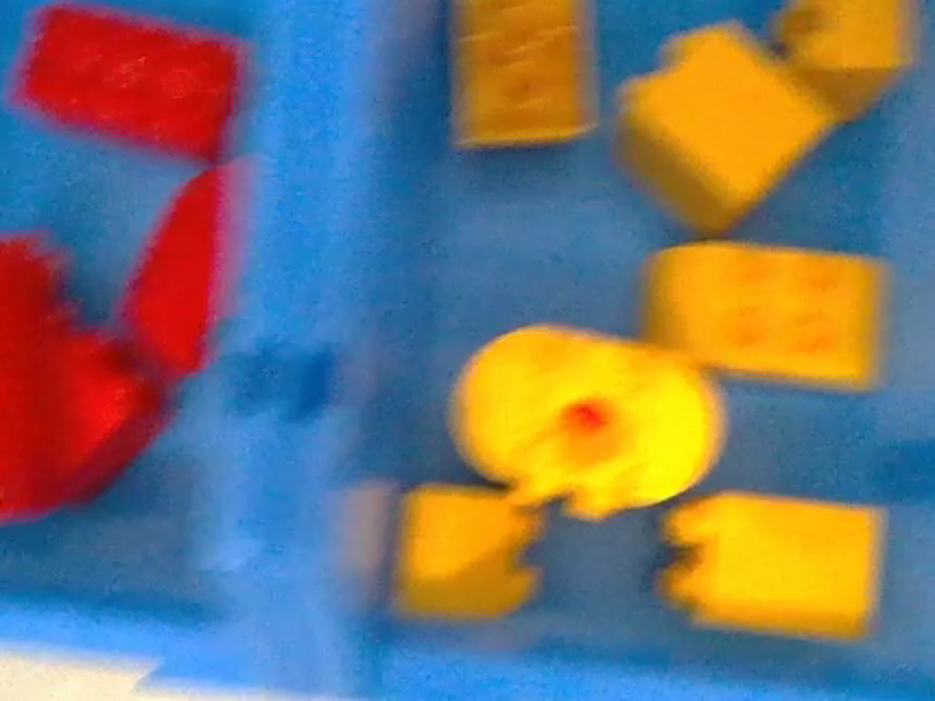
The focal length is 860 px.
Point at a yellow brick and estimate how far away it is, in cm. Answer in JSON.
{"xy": [719, 123], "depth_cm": 21.4}
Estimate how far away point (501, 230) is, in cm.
25.0
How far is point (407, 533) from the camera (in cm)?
21.9
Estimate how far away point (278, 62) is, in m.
0.148
